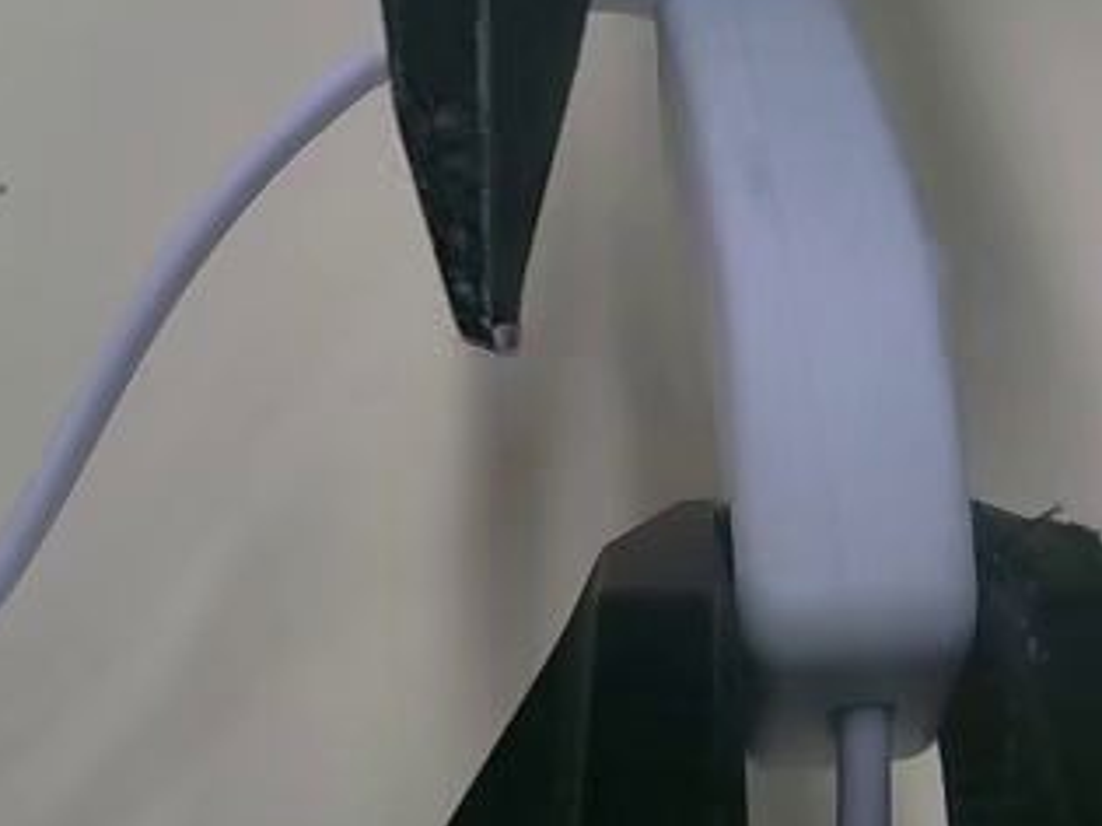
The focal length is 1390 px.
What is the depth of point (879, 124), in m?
0.091
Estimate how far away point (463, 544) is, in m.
0.185
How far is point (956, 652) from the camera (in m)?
0.076
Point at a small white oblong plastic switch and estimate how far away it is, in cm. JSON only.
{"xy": [841, 432], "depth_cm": 7.9}
